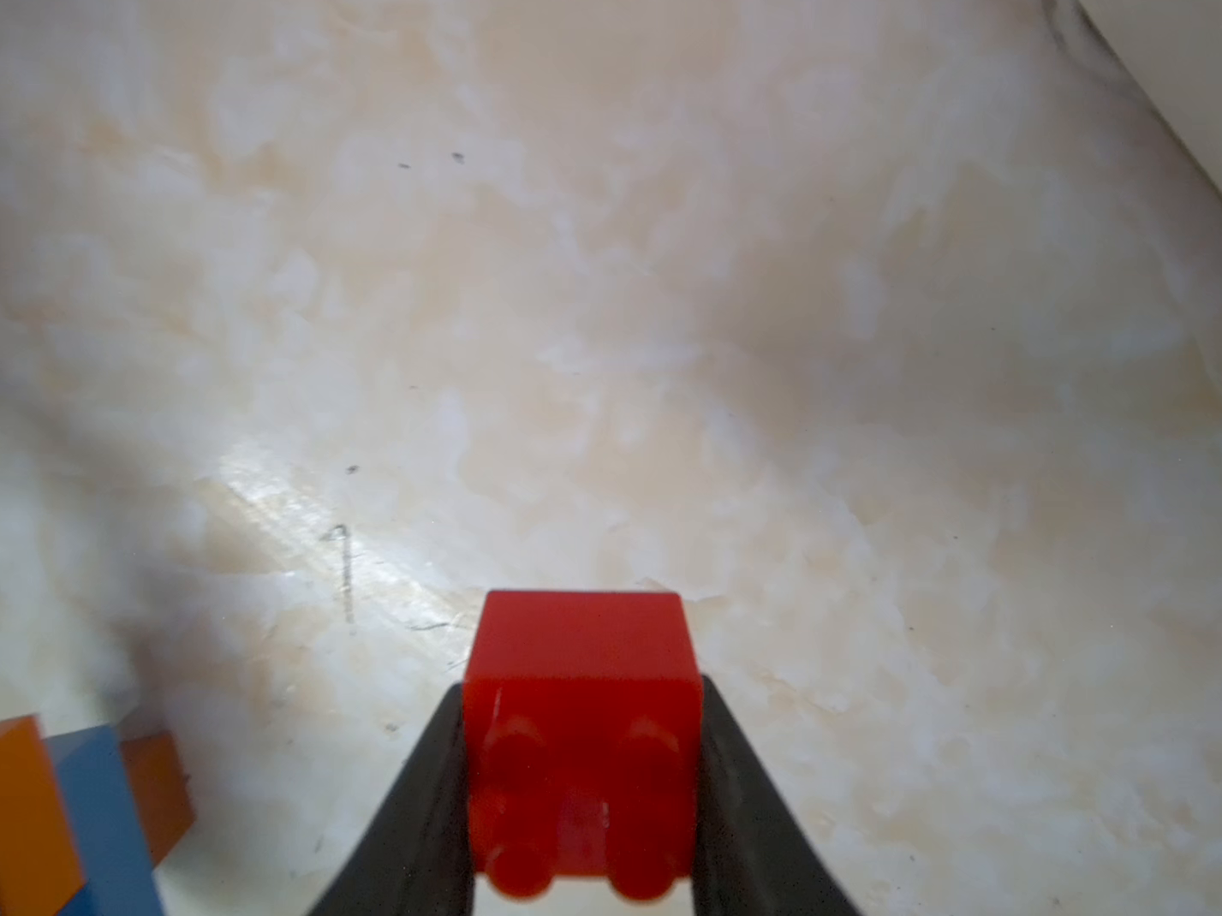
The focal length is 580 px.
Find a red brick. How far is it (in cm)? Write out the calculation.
Location: (581, 674)
Opposite edges: (467, 743), (699, 747)
Span in the image = sqrt((699 - 467)**2 + (747 - 743)**2) = 232 px
Real span ~ 3.2 cm
Depth = focal length * real span / span in the image = 580 * 3.2 / 232 = 8.0 cm
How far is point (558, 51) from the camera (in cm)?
17.9
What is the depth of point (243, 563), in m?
0.192
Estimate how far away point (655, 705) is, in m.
0.079
